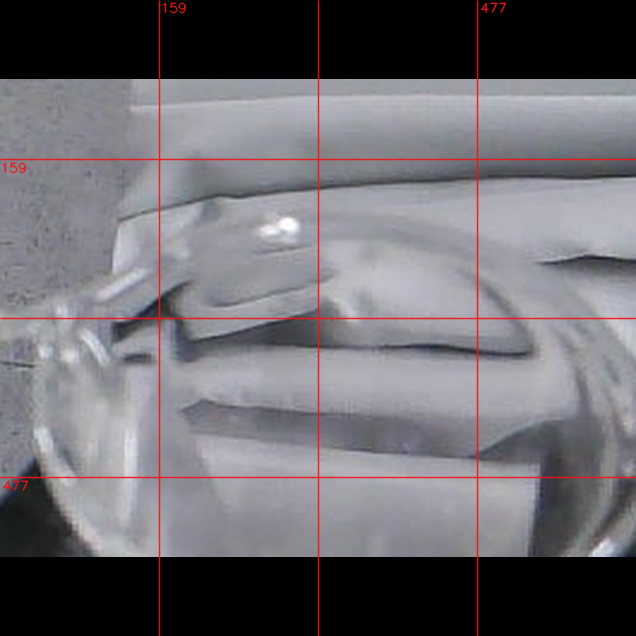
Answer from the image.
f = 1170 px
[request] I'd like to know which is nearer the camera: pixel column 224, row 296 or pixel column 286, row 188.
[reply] Pixel column 224, row 296.
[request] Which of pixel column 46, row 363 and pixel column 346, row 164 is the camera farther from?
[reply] Pixel column 346, row 164.
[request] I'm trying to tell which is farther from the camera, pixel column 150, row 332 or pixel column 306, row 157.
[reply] Pixel column 306, row 157.
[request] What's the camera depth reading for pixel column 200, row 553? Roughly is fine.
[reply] 132 mm.
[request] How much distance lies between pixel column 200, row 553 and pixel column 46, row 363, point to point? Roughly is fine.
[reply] 37 mm.
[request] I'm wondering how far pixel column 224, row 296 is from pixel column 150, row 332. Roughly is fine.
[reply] 8 mm.
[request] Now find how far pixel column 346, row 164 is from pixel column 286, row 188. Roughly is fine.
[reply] 38 mm.
